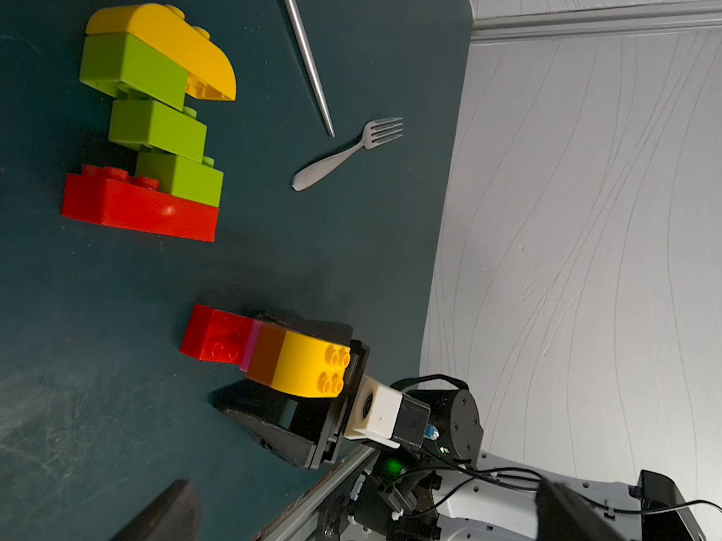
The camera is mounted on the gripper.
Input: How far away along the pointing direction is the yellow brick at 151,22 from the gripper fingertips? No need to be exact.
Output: 6 inches
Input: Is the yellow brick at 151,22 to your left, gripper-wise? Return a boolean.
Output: true
